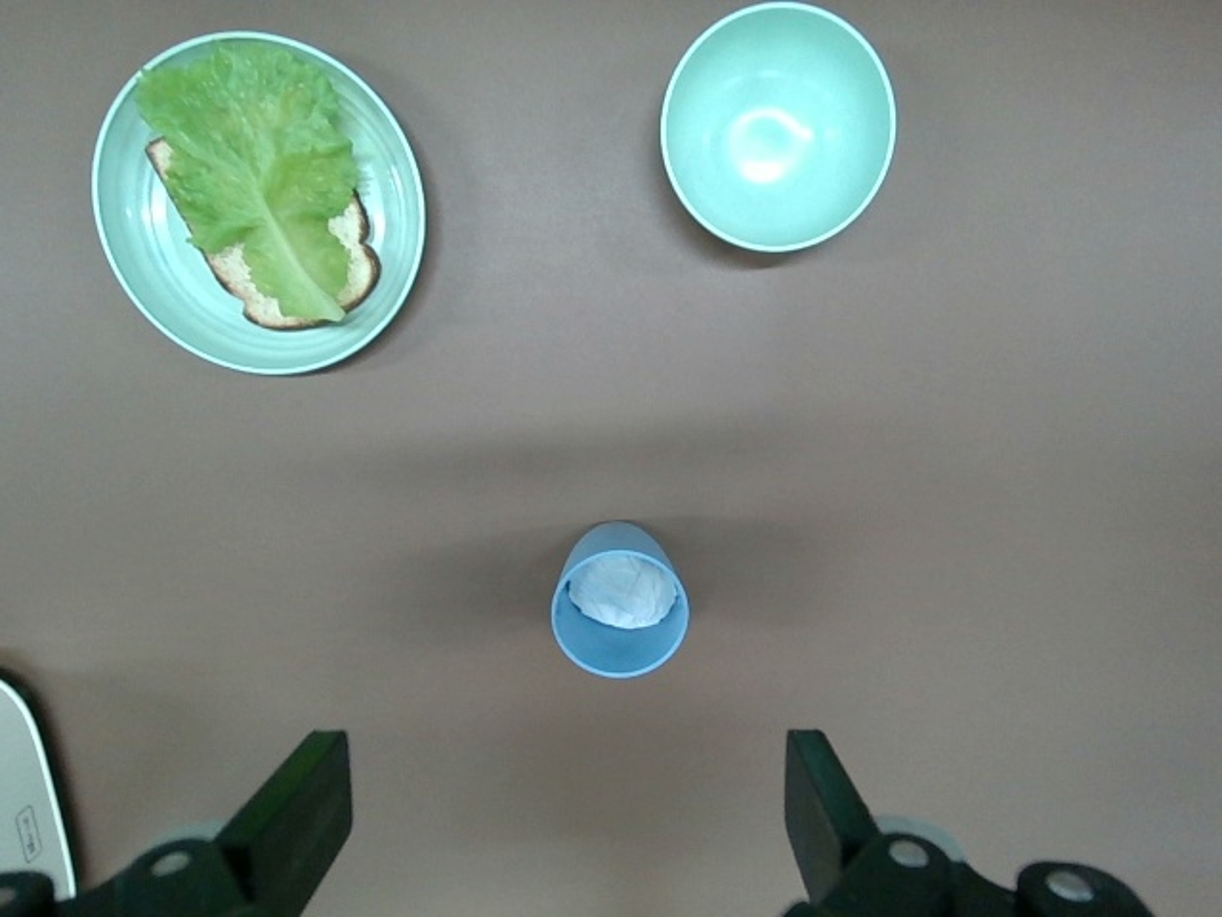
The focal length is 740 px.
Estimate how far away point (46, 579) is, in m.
0.519
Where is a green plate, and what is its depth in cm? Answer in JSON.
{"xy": [163, 272], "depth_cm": 46.9}
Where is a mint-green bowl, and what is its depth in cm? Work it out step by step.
Position in the image: (778, 109)
Edges: (661, 127), (894, 127)
Size in the image = 894 - 661 = 233 px
Actual size ≈ 13.6 cm
Distance = focal length * actual size / size in the image = 740 * 13.6 / 233 = 43.2 cm
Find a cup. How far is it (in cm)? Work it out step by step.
Position in the image: (608, 650)
Edges: (620, 522), (620, 677)
Size in the image = 677 - 522 = 155 px
Actual size ≈ 10.2 cm
Distance = focal length * actual size / size in the image = 740 * 10.2 / 155 = 48.7 cm
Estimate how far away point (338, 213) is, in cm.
45.8
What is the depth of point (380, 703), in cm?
54.6
